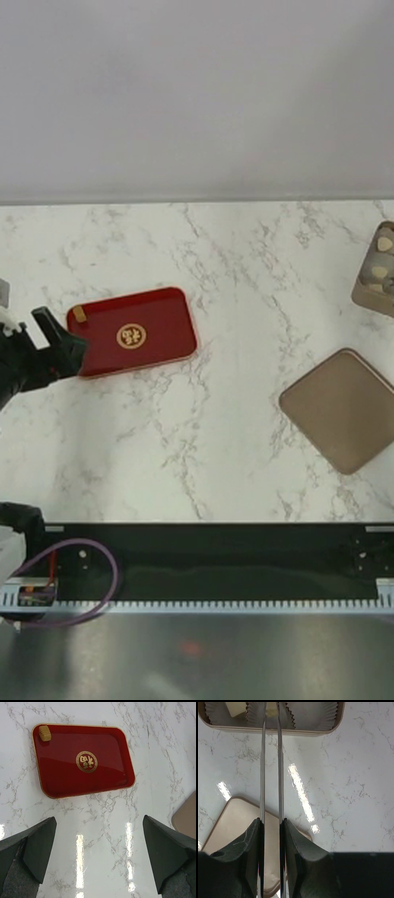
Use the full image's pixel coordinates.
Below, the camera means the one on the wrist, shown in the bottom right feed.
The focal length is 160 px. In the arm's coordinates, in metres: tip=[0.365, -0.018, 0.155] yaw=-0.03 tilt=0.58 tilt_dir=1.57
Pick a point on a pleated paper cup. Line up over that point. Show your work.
Pleated paper cup: at (311, 712)
Spot straight below the gripper: (274, 789)
Error right in the image ≈ 0.057 m
Error up in the image ≈ 0.123 m
Image right, in the arm's axes = (cos(yaw), sin(yaw)) = (cos(-0.03), sin(-0.03)) = (1.000, -0.030)
Image up, in the arm's axes = (-sin(yaw), cos(yaw)) = (0.030, 1.000)
Move = error right × image right + error up × image up = 0.057 × (1.000, -0.030) + 0.123 × (0.030, 1.000) = (0.061, 0.121) m
New position = tip + move = (0.365, -0.018) + (0.061, 0.121) = (0.426, 0.103) m
Length of the move = √(0.061² + 0.121²) = 0.136 m
Lined up to begin with (within 0.02 m)? 0.136 ≥ 0.02, so no
